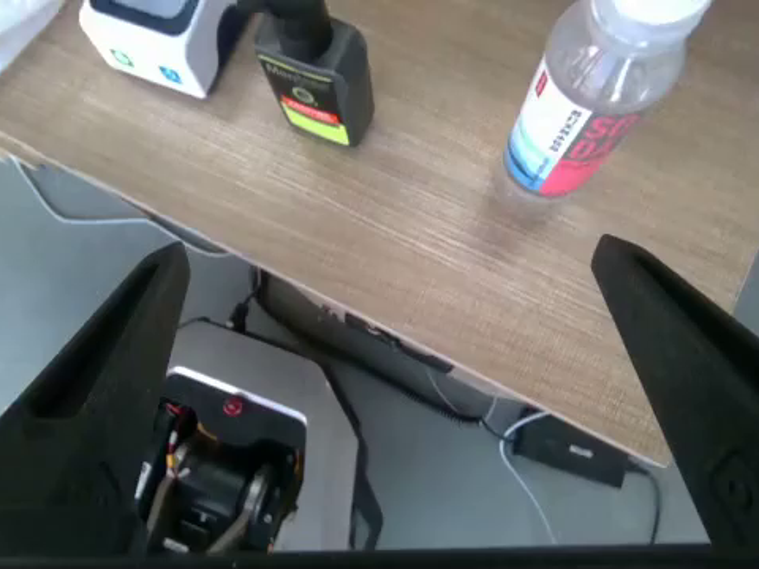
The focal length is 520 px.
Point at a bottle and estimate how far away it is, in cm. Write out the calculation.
Position in the image: (611, 65)
Endpoints: (542, 63), (645, 107)
Size in the image = sqrt((645 - 542)^2 + (107 - 63)^2) = 112 px
Real size ≈ 4.9 cm
Depth = focal length * real size / size in the image = 520 * 4.9 / 112 = 22.8 cm
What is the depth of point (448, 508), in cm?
103.9
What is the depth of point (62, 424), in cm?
7.5
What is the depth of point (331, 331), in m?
1.125
